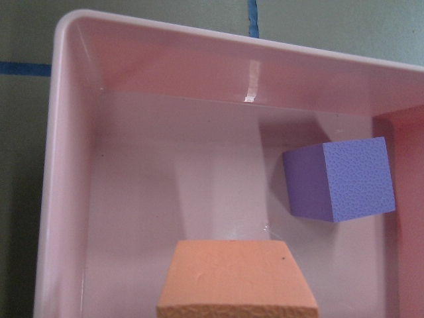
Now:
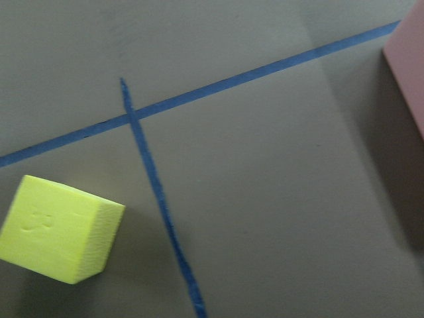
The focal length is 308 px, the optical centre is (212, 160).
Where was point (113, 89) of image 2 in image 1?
out of view
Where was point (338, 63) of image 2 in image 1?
[31, 90]
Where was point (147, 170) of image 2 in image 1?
out of view
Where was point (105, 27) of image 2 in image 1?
out of view
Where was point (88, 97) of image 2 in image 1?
out of view
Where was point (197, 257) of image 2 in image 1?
out of view
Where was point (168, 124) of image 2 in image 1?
out of view
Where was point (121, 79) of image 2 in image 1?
out of view
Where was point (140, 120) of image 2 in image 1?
out of view
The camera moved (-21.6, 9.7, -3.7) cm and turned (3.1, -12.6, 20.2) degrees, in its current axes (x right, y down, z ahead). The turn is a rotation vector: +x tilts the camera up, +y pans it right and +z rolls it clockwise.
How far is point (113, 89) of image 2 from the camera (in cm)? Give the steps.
In image 1: out of view, so can't triangulate
Depth ≈ 29.6 cm
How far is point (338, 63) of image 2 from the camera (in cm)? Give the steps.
In image 1: (31, 90)
Lens distortion: small
With the camera's turn undone = (31, 90) rotated by (-3.1, 12.6, -20.2) degrees = (104, 162)
Parallax in x = 104 - 338 = -234 px
Pixels from centre = 104 - 212 = -108 px
Depth = (focal length · move right - pixels from centre · move ahead) / parallax = (308 · (-21.6) - (-108) · (-3.7)) / (-234) = (-6652.8 - 399.6) / (-234) = -7052.4 / (-234) = 30.1 cm
